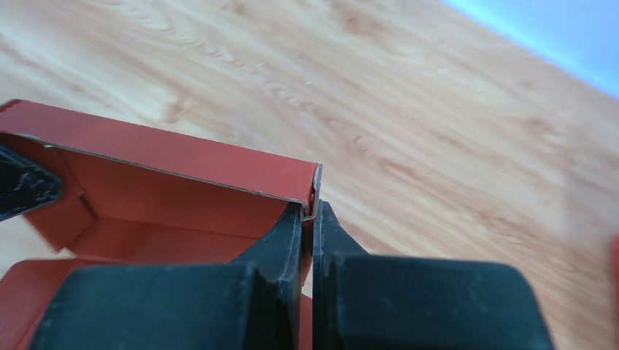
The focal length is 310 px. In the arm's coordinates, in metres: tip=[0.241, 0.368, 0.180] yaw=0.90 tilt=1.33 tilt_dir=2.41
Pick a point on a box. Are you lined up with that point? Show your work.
Box: pixel (174, 197)
Spot straight below the gripper: (293, 211)
Error right in the picture ~ -0.059 m
Error up in the picture ~ 0.010 m
Picture right, in the arm's axes = (cos(yaw), sin(yaw)) = (cos(0.90), sin(0.90)) = (0.622, 0.783)
Picture up, in the arm's axes = (-sin(yaw), cos(yaw)) = (-0.783, 0.622)
Move = error right * picture right + error up * picture up = -0.059 * (0.622, 0.783) + 0.010 * (-0.783, 0.622) = (-0.045, -0.040) m
Target = tip + move = (0.241, 0.368) + (-0.045, -0.040) = (0.196, 0.328) m
Distance to move = sqrt((-0.045)**2 + (-0.040)**2) = 0.060 m
Lined up (within 0.02 m)? 0.060 >= 0.02, so no
